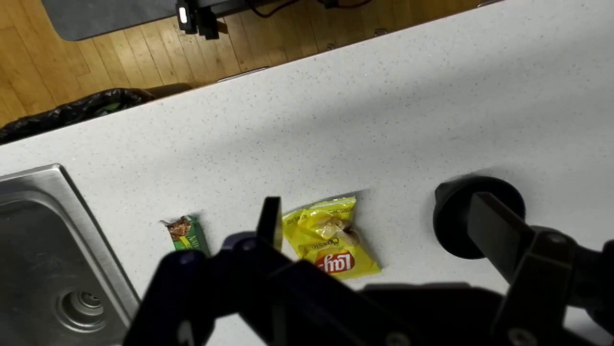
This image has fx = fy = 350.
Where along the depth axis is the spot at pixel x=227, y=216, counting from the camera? approximately 529 millimetres
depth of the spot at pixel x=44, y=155 approximately 488 millimetres
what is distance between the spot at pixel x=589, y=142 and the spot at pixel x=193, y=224 approximately 582 millimetres
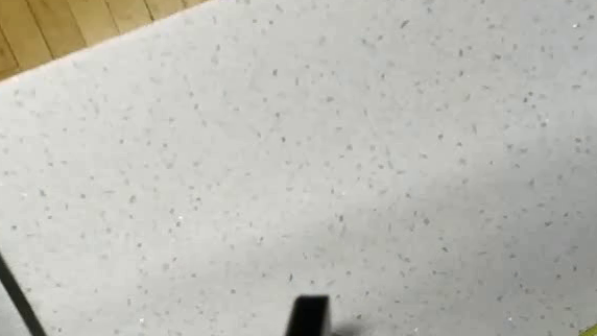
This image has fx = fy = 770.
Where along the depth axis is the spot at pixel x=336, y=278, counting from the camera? approximately 379 millimetres
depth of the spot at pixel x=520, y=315 approximately 367 millimetres
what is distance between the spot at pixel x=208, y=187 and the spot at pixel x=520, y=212 approximately 152 millimetres
